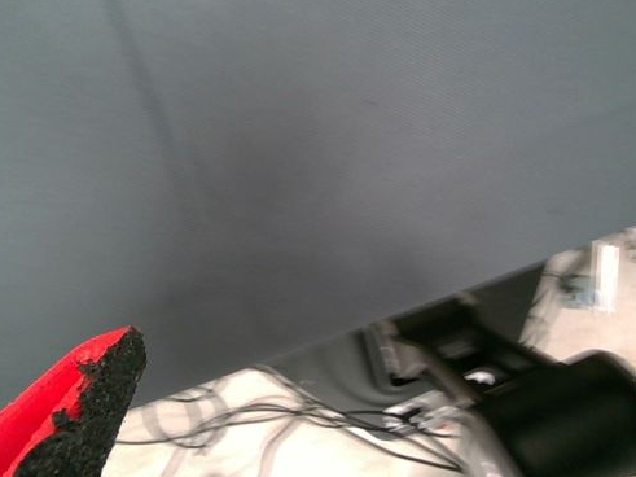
Compared with the point at (271, 408), is the point at (84, 471) farther from the camera? Answer in JSON.
=> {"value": false}
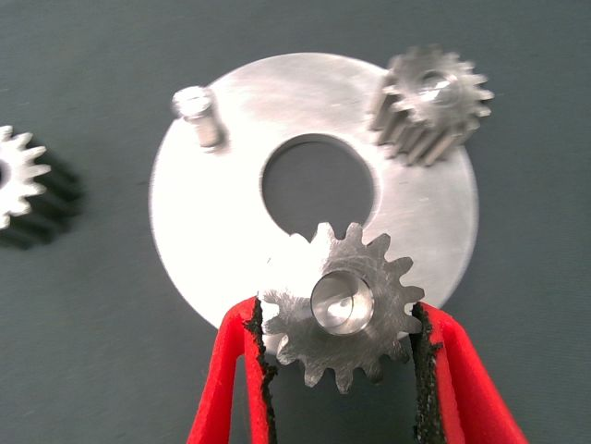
Compared with the point at (373, 251), is the point at (48, 98) farther from the camera? Answer in JSON.
=> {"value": true}
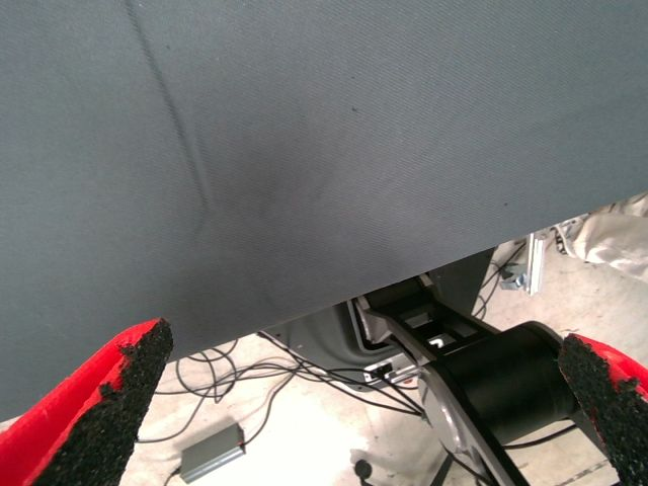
Compared with the point at (216, 407), is the point at (430, 287) farther from the camera? Answer in JSON.
=> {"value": false}
